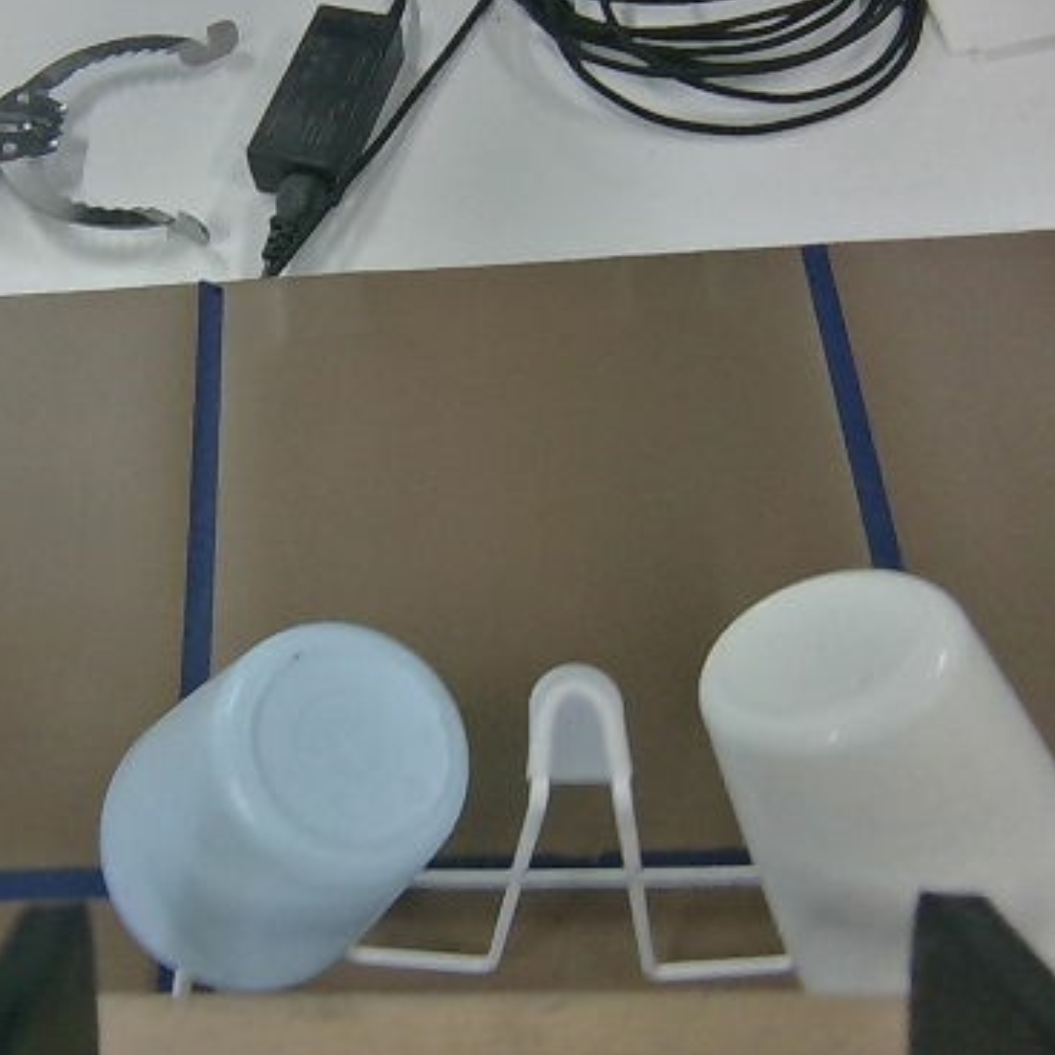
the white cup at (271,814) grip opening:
92 millimeters.
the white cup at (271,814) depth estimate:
297 millimeters.
